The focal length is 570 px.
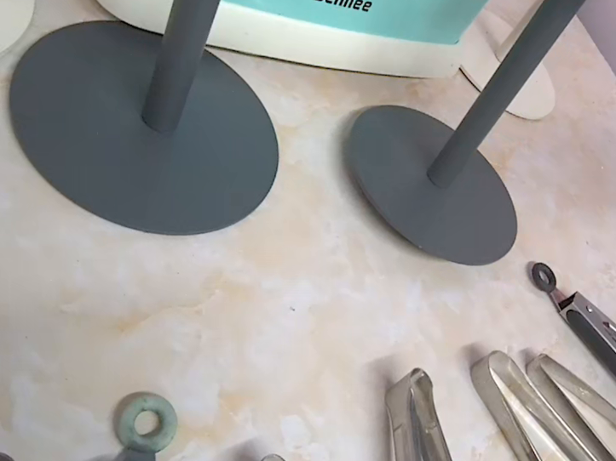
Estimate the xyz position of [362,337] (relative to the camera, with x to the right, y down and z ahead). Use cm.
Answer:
(3.4, 5.8, 32.5)

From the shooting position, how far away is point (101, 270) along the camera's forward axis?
11.25 inches

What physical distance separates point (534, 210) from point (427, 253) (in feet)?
0.496

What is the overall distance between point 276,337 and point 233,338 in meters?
0.023

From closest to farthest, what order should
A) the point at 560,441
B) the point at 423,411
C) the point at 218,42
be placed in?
the point at 423,411 < the point at 560,441 < the point at 218,42

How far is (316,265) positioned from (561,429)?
181 mm

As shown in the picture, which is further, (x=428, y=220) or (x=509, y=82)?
(x=428, y=220)

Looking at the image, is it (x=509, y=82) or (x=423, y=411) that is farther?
(x=509, y=82)

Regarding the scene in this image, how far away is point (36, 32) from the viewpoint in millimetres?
343

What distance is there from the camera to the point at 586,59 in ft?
2.190

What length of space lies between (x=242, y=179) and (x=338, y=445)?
152mm

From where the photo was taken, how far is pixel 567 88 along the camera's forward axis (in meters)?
0.607

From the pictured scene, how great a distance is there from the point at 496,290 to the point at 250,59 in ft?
0.745

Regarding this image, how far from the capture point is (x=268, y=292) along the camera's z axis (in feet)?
1.037

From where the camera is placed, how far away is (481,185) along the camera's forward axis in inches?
17.00

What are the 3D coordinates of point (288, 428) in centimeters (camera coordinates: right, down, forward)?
(-0.8, 9.1, 27.9)

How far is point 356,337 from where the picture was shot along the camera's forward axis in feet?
1.060

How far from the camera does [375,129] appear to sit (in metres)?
0.415

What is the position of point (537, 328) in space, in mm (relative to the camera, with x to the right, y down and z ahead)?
(169, 67, 391)

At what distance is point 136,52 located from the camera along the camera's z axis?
0.359 m

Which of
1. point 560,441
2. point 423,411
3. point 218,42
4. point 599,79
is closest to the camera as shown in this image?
point 423,411

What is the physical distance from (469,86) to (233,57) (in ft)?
0.751

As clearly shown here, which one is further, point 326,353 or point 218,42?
point 218,42
